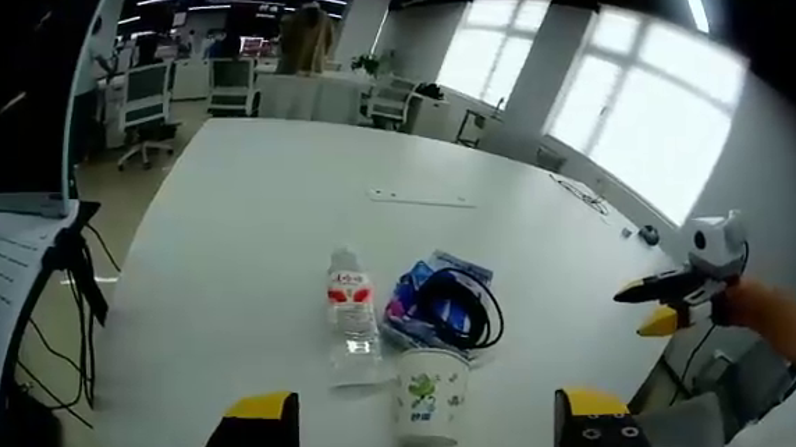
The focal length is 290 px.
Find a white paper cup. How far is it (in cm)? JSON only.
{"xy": [433, 376], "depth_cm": 24.4}
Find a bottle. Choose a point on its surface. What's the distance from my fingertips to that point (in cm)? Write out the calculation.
Where the fingertips would meet: pixel (421, 378), depth ≈ 12.4 cm
Bottle: pixel (349, 288), depth ≈ 29.9 cm
Forward = object depth - fingertip depth = 29.9 - 12.4 = 17.5 cm
Right of the fingertips ≈ -7.8 cm
Down from the fingertips ≈ -2.6 cm
Total distance = √(forward² + right² + down²) = √(17.5² + (-7.8)² + (-2.6)²) = 19.3 cm
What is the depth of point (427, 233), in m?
0.557
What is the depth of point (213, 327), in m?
0.252
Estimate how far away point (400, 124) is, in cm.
325.1
